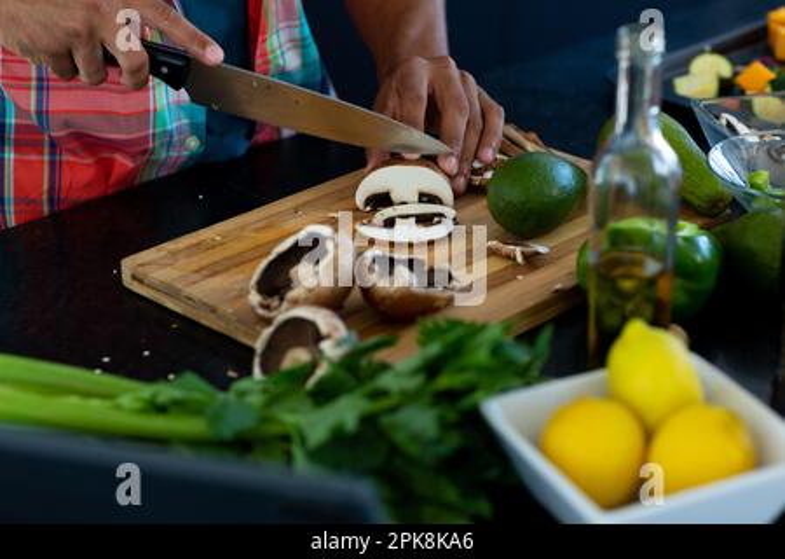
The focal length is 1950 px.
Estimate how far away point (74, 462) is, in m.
1.071
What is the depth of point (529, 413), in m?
1.213
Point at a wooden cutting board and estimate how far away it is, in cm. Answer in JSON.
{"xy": [255, 233], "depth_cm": 160.1}
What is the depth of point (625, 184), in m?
1.285
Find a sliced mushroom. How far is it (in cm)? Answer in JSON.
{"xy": [405, 285], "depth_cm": 141.1}
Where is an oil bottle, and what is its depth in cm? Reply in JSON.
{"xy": [634, 200], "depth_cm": 128.9}
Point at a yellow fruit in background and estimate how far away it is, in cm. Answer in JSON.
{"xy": [597, 448], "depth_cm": 117.3}
